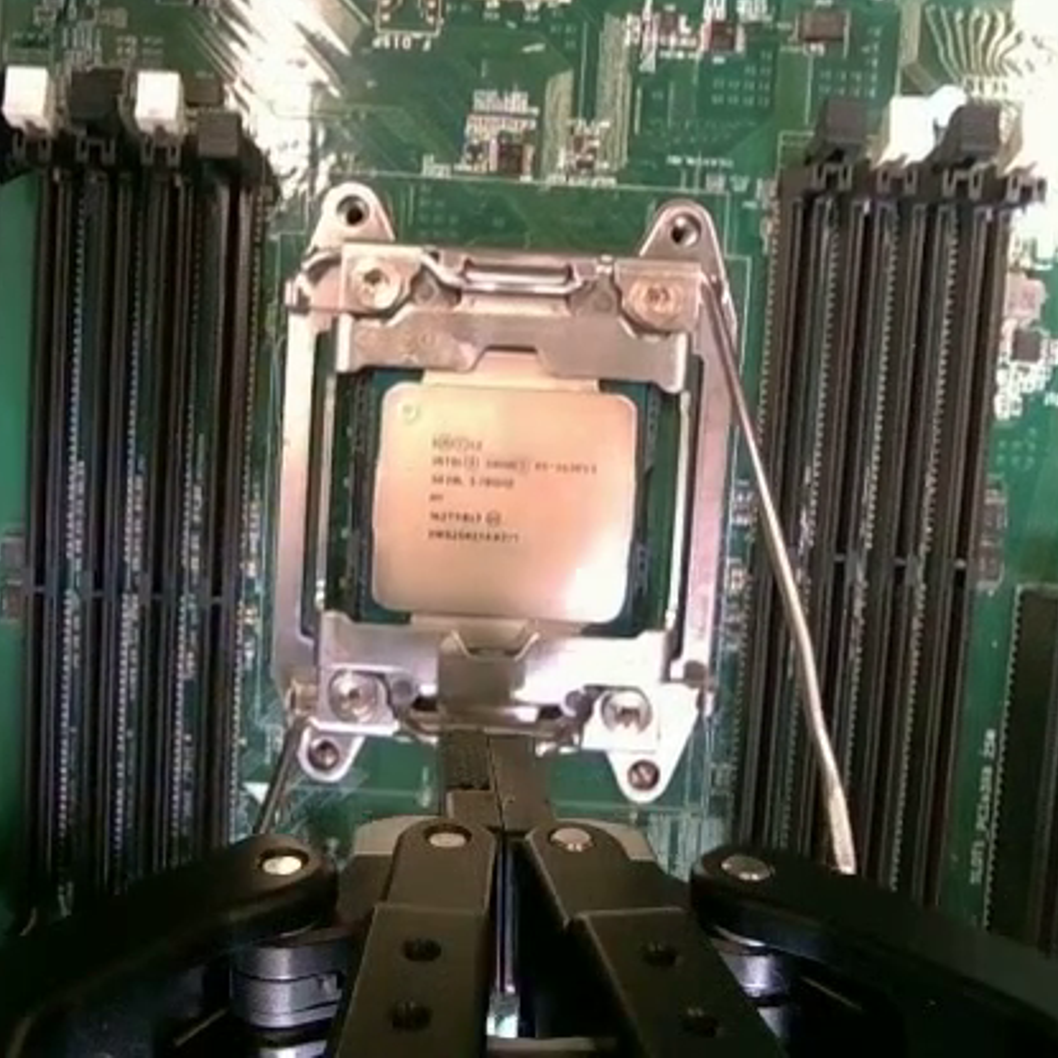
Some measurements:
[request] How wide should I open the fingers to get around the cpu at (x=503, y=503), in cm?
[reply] Best guess: 4.3 centimeters.
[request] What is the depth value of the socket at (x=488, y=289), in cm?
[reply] Roughly 16.5 centimeters.
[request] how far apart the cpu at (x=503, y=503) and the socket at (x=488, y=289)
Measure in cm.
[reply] Around 3.5 centimeters.
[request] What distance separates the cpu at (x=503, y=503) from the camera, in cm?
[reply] I'd estimate 16.5 centimeters.
